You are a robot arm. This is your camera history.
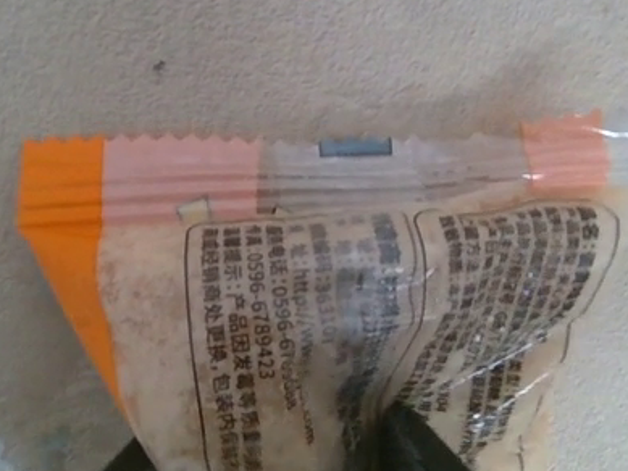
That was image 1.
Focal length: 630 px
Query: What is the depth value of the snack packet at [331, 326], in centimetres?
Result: 7.8 cm
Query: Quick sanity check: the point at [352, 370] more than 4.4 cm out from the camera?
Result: yes
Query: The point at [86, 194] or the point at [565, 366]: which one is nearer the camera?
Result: the point at [86, 194]
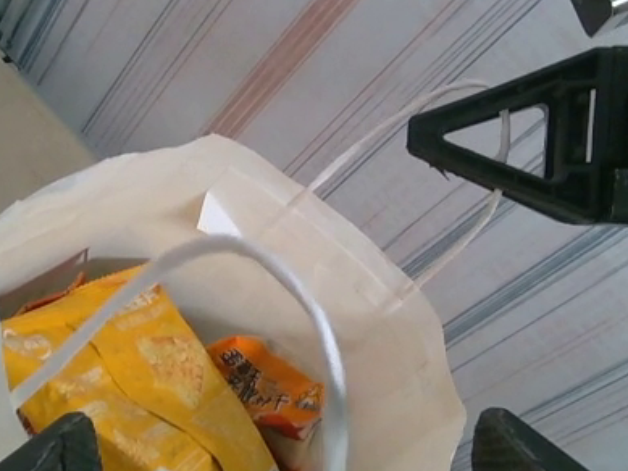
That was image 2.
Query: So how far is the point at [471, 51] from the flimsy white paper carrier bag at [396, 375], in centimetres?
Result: 30.8 cm
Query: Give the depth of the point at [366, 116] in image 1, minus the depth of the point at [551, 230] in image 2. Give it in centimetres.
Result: -46.3 cm
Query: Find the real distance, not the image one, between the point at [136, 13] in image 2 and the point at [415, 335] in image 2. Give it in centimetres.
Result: 45.1 cm
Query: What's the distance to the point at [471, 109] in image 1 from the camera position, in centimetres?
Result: 9.1 cm
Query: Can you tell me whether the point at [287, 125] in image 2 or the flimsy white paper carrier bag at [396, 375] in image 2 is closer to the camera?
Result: the flimsy white paper carrier bag at [396, 375] in image 2
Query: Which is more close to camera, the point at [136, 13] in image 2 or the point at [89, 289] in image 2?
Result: the point at [89, 289] in image 2
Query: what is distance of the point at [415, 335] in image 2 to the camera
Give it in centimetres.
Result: 31.9 cm
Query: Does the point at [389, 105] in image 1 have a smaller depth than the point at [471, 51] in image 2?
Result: yes
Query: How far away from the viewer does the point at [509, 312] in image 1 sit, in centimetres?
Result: 8.6 cm
